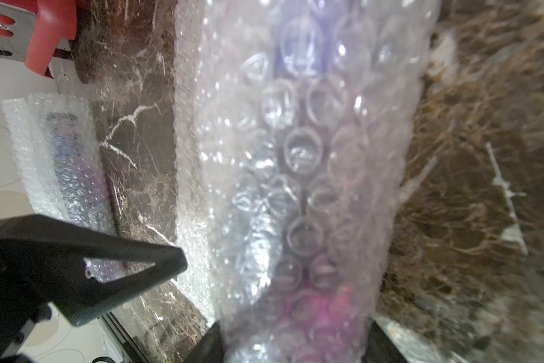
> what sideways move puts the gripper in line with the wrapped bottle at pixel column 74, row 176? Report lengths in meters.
left 0.264 m
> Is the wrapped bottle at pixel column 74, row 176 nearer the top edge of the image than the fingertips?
yes
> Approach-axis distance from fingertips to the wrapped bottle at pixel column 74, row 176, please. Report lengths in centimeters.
18.8 cm
